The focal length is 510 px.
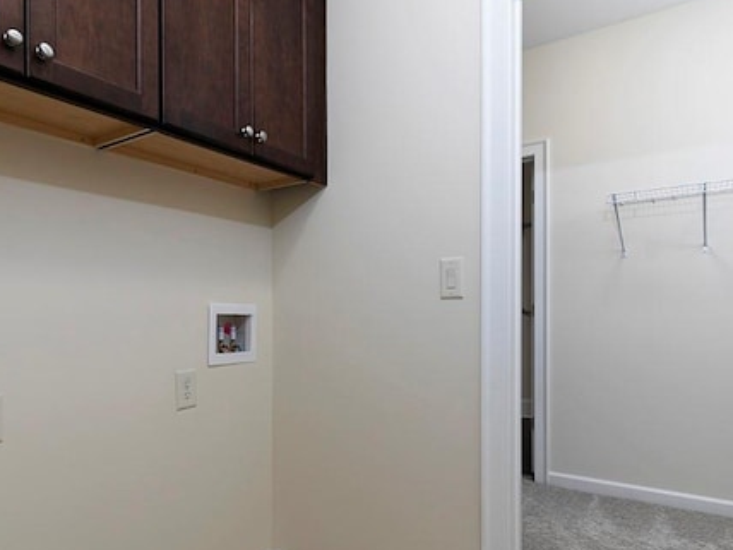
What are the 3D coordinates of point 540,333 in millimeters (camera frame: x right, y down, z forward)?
(1043, 361, 3105)

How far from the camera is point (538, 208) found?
10.3 feet

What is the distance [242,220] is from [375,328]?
64 centimetres

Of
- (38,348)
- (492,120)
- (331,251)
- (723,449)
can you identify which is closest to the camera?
(38,348)

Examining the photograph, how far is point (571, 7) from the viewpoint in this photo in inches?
113

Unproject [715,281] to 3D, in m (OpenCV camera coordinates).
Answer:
(1.76, 0.04, 2.66)

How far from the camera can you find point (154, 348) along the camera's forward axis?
1.55 meters

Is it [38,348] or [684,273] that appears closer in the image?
[38,348]

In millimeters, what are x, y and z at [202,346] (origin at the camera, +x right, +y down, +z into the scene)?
(-556, 247, 1703)

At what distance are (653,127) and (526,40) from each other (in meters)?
0.91

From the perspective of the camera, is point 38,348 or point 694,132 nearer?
point 38,348

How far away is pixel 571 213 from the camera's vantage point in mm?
3066

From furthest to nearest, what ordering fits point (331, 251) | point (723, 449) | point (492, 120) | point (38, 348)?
point (723, 449) → point (331, 251) → point (492, 120) → point (38, 348)

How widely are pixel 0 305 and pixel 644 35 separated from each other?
326 centimetres

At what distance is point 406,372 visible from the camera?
167cm

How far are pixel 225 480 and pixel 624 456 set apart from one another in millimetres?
2219

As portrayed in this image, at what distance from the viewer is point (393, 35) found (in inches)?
70.2

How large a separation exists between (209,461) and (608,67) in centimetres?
293

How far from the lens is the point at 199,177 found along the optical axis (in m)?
1.74

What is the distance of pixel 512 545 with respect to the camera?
1.46m

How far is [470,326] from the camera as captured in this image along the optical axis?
5.12 ft

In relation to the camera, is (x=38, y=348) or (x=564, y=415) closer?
(x=38, y=348)

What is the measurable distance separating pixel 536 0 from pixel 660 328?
1827 millimetres
